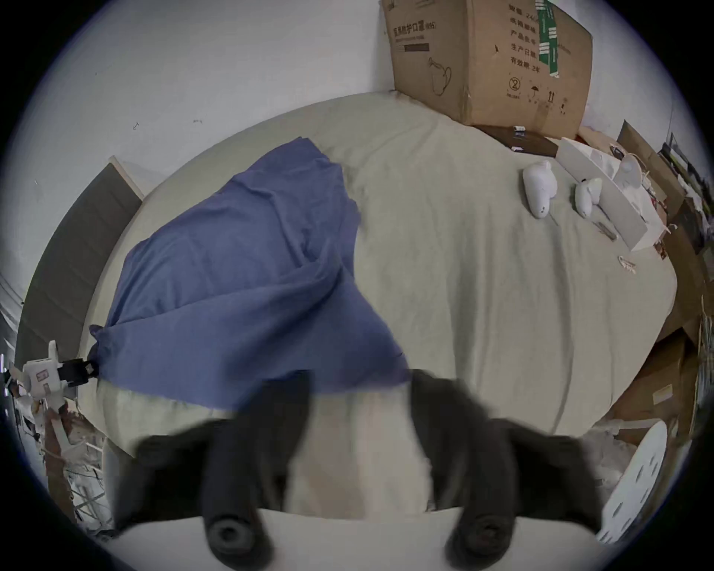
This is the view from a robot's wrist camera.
Estimate the depth separation of pixel [330, 187] relative to pixel [259, 306]. (in cm) 5.9
Please tell me the depth of pixel [208, 189] as seen from the camera. (in cm) 39.8
Work out how far pixel [394, 136] is from the camera's viewpoint. (in cm) 35.3
Between pixel [193, 240] and pixel [208, 189], how far is it in cm? 21.7
Would pixel [438, 262] be more than 42 centimetres from the camera in this shot? Return a boolean. false
Tell me the distance from the camera to pixel [266, 275]. (in cm) 23.6
Is pixel [193, 240] more than 40 centimetres from where the picture was taken? Return a boolean. false
